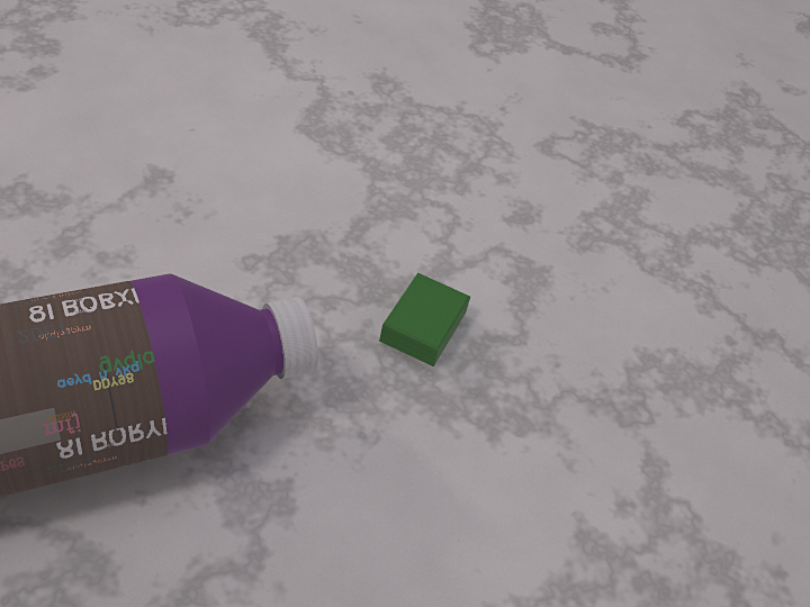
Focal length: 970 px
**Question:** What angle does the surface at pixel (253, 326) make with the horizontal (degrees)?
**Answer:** 36°

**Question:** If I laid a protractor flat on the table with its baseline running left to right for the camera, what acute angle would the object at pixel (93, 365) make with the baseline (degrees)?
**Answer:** 22°

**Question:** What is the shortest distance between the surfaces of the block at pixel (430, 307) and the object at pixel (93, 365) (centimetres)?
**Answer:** 4.1 cm

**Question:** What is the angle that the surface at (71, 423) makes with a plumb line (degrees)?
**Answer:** 31°

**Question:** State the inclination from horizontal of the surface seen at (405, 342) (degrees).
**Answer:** 89°

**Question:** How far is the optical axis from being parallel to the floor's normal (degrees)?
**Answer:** 42°

